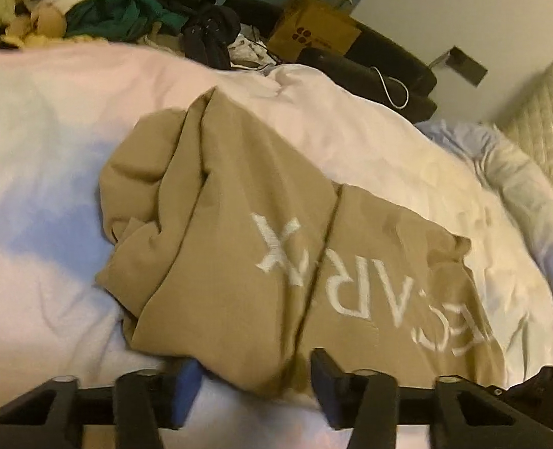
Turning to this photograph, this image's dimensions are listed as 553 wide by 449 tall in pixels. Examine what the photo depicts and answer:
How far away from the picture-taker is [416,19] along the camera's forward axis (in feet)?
4.397

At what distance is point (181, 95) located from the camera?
0.299m

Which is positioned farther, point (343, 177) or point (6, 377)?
point (343, 177)

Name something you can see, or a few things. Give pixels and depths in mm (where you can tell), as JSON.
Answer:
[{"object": "tan garment", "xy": [254, 257]}, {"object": "brown paper bag", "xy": [315, 33], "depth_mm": 1311}]

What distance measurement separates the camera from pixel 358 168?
14.51 inches

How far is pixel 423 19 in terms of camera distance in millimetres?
1316

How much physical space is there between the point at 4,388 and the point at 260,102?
313 millimetres

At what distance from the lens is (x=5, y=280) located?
0.134 meters

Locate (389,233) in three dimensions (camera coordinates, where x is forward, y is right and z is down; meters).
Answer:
(0.214, 0.066, 0.004)

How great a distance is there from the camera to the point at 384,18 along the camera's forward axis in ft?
4.761

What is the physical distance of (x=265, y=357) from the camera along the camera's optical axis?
14.1 centimetres

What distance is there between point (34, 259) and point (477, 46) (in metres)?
1.520

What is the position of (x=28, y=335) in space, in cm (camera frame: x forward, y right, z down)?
(12.5, -10.1, 4.3)

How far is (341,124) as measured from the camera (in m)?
0.418

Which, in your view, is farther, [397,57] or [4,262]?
[397,57]

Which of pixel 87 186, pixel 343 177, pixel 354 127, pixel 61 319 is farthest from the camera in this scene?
pixel 354 127

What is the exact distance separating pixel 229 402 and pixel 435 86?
58.58 inches

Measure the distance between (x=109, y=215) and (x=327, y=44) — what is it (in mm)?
1392
